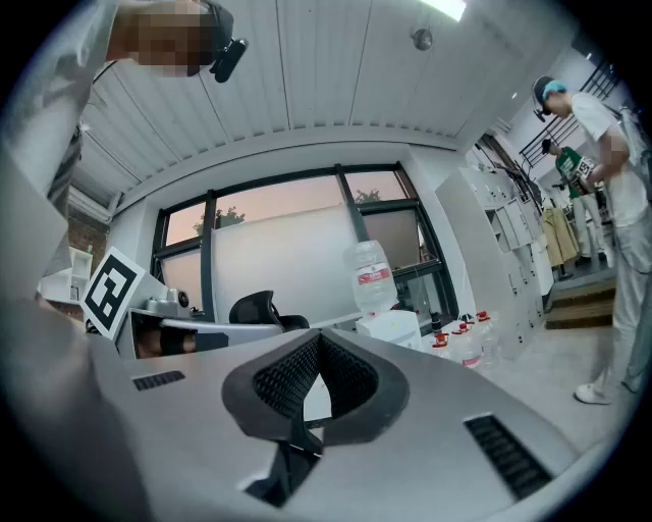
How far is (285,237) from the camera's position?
1.609m

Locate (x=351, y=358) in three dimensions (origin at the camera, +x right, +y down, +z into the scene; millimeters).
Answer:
(15, 56, 74)

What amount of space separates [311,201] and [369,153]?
102.3 centimetres

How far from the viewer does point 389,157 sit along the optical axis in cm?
185.7

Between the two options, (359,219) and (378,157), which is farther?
(378,157)

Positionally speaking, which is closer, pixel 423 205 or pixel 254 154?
pixel 254 154

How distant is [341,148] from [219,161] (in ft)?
4.771

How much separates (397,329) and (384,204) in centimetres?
144.7

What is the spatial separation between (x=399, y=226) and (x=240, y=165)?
80.47 inches

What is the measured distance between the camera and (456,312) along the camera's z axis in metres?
1.367

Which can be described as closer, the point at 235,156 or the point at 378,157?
the point at 235,156

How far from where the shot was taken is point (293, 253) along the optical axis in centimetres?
156.9

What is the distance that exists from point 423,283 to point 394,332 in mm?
1502

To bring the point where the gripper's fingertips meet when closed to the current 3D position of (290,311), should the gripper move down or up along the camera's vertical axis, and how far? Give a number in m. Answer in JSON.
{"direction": "down", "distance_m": 0.491}

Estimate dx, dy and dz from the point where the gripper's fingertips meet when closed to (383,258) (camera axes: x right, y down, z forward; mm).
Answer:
(375, -40, 801)

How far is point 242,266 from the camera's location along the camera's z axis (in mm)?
1511

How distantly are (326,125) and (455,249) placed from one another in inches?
81.75

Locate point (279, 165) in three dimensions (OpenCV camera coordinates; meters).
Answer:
(-0.538, -1.101, 1.667)

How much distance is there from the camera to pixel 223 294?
4.719 feet

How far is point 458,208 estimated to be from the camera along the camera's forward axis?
1.218 metres

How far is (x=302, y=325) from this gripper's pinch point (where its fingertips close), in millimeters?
474

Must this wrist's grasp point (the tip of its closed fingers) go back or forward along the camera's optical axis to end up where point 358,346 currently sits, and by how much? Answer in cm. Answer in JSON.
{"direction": "back", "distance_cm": 2.7}

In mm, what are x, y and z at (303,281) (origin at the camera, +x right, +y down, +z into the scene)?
(-209, 257, 1510)

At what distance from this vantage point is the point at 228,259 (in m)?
1.521

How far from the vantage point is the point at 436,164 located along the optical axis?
1666 millimetres
